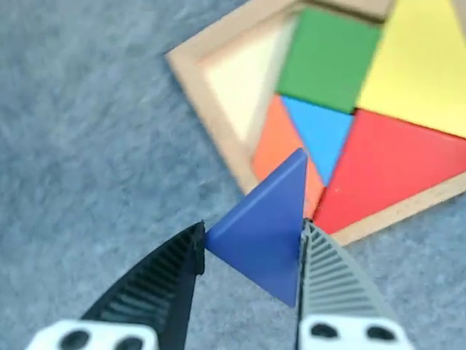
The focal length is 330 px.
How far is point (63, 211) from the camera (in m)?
0.180
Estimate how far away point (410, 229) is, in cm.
16.6
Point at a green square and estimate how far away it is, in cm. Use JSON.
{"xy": [328, 58], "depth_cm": 13.6}
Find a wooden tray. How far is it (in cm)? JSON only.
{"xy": [207, 101], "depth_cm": 15.0}
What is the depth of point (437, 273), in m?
0.171
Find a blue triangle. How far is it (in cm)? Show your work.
Location: (265, 237)
Opposite edges: (218, 221), (301, 228)
Span in pixels = √((301 − 218)² + (228 − 221)²) = 83 px
Physical span ≈ 3.2 cm
Depth = focal length × physical span ÷ span in pixels = 330 × 3.2 ÷ 83 = 12.7 cm
